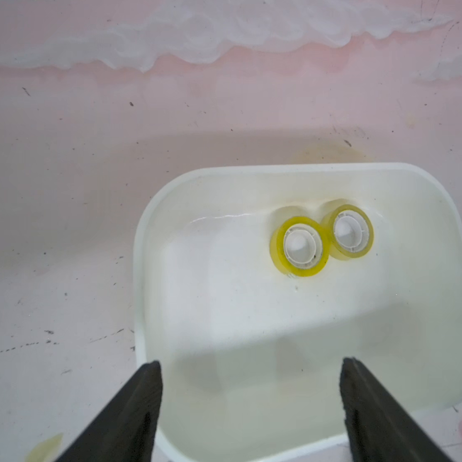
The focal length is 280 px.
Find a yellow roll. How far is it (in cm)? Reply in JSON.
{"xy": [299, 239], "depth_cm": 25.0}
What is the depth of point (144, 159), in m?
0.237
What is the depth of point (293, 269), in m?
0.232
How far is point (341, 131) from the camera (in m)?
0.289
